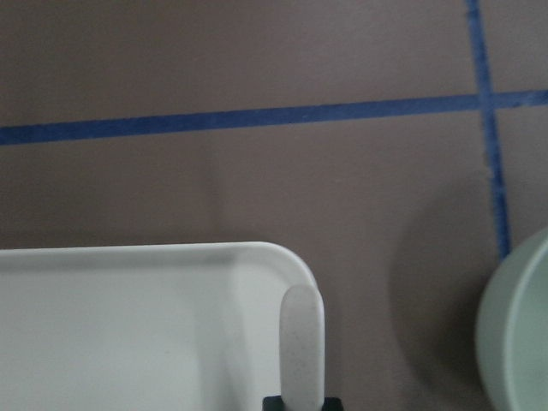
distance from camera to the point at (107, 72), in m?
approx. 0.222 meters
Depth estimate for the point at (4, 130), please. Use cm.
approx. 21.2 centimeters
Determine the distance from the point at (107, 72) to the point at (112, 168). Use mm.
approx. 54 millimeters
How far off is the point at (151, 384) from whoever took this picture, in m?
approx. 0.204 meters
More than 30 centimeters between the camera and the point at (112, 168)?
no
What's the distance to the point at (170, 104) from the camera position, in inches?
approx. 8.8 inches
